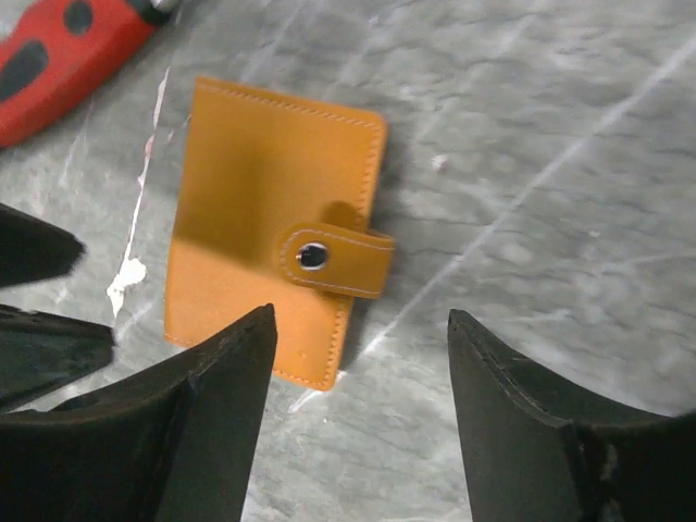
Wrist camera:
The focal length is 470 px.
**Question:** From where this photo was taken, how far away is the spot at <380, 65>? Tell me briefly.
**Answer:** Estimated at 16.2 cm.

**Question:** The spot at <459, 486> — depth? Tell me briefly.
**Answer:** About 18.5 cm.

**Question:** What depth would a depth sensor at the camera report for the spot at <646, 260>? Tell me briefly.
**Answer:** 14.5 cm, roughly.

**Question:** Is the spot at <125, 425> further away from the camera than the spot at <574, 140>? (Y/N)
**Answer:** N

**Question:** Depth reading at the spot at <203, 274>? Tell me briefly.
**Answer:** The spot at <203, 274> sits about 18.4 cm away.

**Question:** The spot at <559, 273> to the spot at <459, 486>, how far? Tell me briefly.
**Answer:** Around 9.5 cm.

